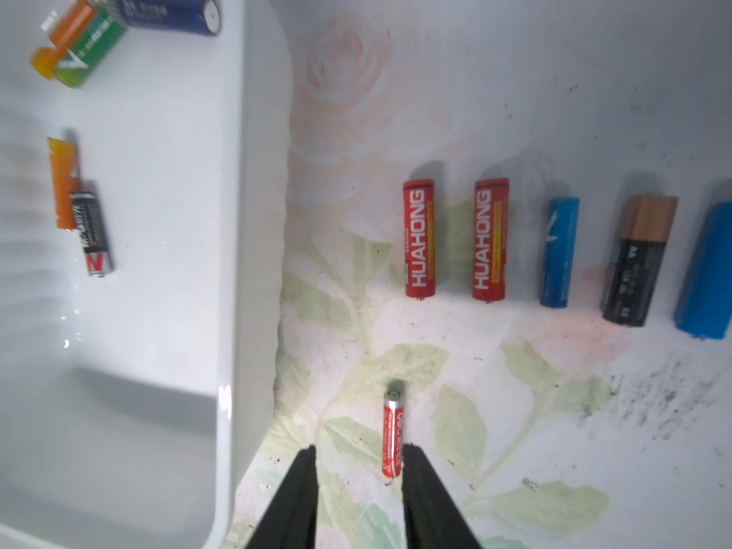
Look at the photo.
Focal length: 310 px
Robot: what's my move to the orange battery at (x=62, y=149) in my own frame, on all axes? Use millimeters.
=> Left 150 mm, up 74 mm and forward 107 mm.
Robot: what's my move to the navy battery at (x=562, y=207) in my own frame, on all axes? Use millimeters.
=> Right 84 mm, up 58 mm and forward 61 mm.
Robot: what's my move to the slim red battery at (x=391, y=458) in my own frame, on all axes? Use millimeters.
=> Right 21 mm, down 59 mm and forward 41 mm.
